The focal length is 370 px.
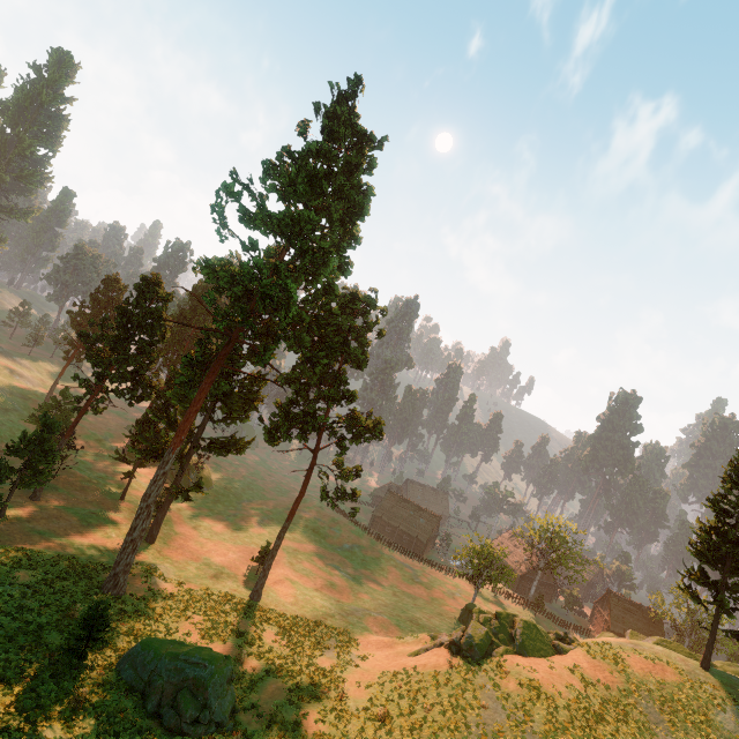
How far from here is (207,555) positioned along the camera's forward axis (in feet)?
130

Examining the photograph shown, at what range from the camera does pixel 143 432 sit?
4225 cm

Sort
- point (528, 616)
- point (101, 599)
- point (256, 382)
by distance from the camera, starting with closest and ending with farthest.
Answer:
point (101, 599) → point (256, 382) → point (528, 616)

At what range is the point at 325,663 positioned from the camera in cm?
2586

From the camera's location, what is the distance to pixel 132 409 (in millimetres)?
79750

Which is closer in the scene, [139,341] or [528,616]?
[139,341]

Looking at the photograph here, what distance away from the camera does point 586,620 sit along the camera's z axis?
227 feet

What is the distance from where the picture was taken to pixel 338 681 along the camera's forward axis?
23719mm

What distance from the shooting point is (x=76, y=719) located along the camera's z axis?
15.4 metres

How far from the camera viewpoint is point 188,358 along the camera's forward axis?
101ft

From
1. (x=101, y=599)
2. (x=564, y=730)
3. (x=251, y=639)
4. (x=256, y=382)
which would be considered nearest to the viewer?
(x=101, y=599)

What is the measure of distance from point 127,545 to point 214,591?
9.38 meters

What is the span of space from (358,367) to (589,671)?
1077 inches

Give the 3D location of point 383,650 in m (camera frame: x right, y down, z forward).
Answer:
(1.19, 23.26, 30.56)

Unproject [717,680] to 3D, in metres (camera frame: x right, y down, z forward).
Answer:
(23.72, 21.20, 25.17)

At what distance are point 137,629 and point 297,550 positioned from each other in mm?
28761

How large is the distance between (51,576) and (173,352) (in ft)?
130

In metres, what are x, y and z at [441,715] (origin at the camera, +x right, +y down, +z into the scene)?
(3.94, 18.89, 20.19)

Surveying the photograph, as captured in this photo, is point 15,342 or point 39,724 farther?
point 15,342

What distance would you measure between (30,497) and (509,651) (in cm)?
4339

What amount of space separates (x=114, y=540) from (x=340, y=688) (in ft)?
82.1

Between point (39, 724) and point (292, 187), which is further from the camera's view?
point (292, 187)

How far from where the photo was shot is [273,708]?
20125mm
